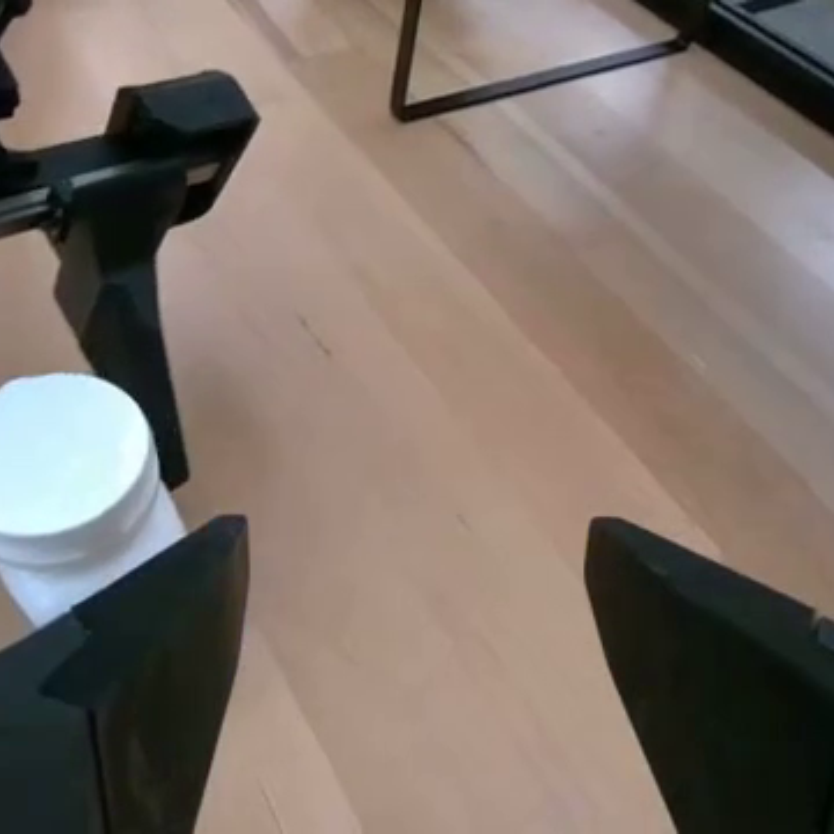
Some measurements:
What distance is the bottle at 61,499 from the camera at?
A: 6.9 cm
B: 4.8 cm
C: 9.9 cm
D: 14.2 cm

D

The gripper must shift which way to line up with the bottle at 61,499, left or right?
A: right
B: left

B

